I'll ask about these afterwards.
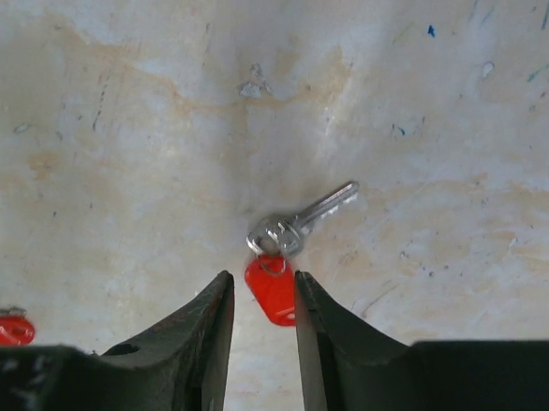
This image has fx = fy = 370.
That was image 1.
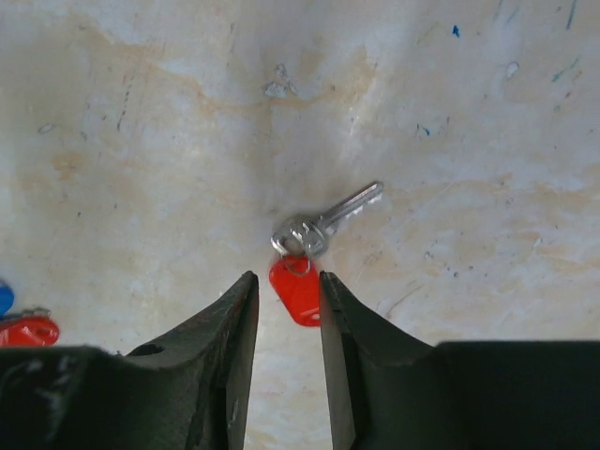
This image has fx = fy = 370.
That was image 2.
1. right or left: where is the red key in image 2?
Left.
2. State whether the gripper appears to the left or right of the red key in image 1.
Right.
